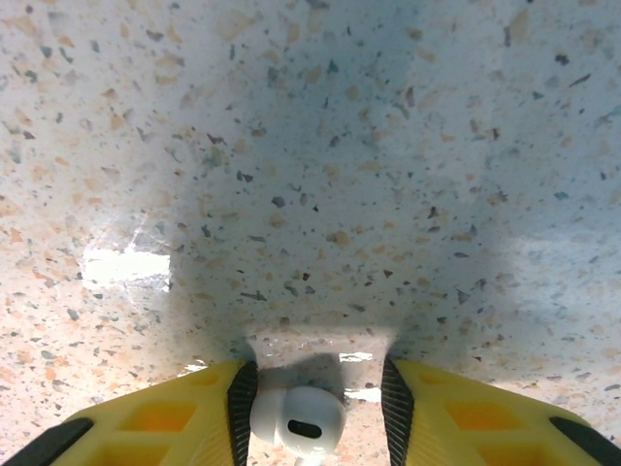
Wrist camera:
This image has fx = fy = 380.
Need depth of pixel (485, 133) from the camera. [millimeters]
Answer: 65
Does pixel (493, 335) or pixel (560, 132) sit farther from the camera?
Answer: pixel (493, 335)
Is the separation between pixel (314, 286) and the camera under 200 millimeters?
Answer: Yes
